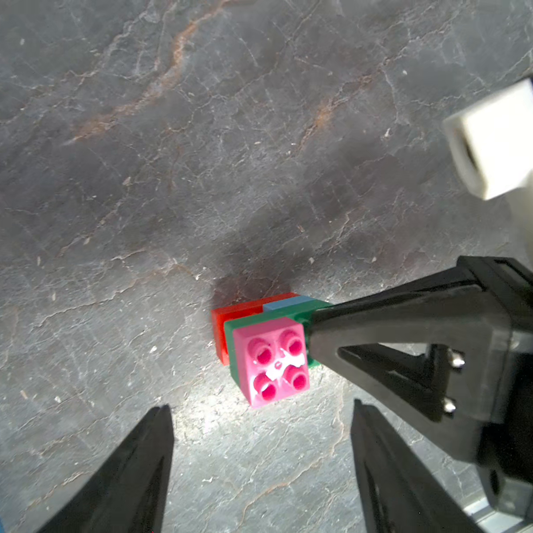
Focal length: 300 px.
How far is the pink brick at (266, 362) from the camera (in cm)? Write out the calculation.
True span ~ 3.6 cm
Edges: (237, 367), (306, 357)
Span in the image = sqrt((306 - 237)**2 + (367 - 357)**2) = 70 px
Depth = focal length * true span / span in the image = 300 * 3.6 / 70 = 15.4 cm
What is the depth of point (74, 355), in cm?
20.6
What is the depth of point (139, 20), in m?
0.20
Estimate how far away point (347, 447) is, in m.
0.24
